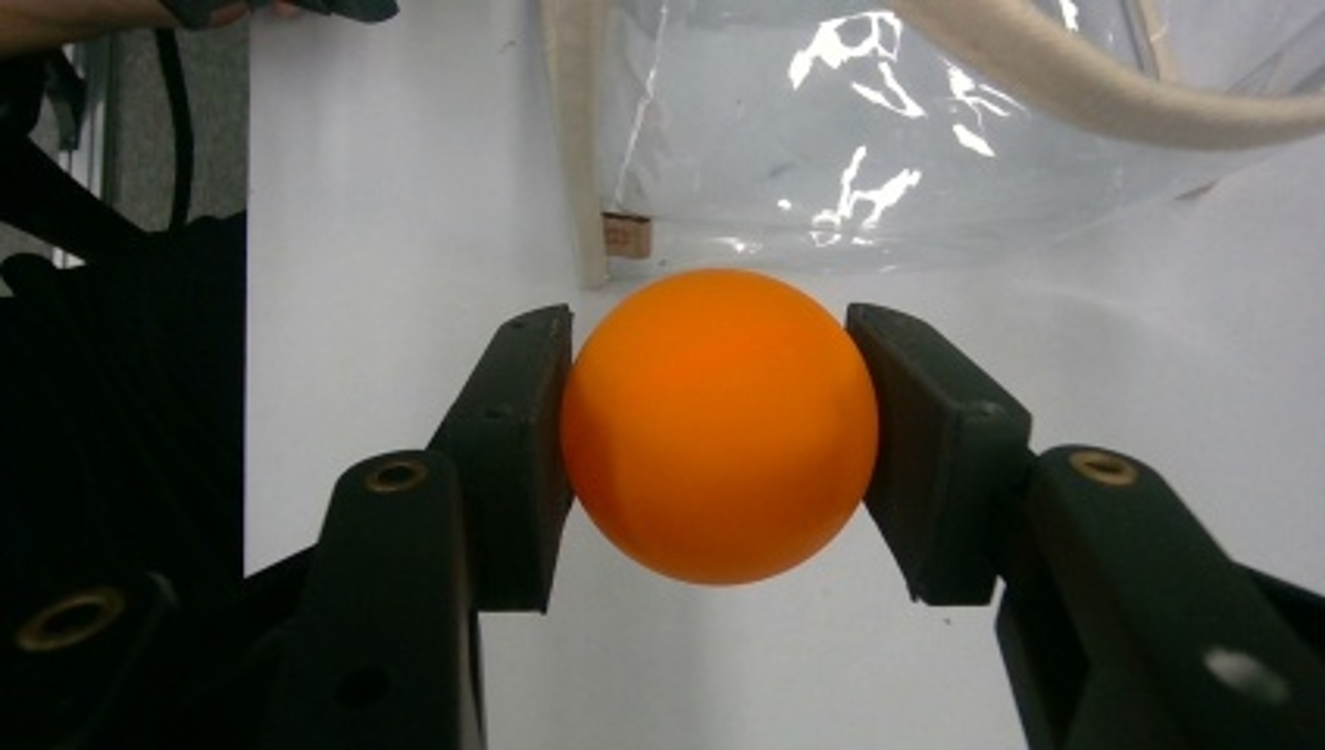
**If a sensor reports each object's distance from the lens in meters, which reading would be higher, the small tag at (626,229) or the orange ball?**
The small tag.

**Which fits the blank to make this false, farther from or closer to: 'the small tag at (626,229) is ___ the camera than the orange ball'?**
Closer to.

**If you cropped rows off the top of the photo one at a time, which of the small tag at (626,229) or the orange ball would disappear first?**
The small tag.

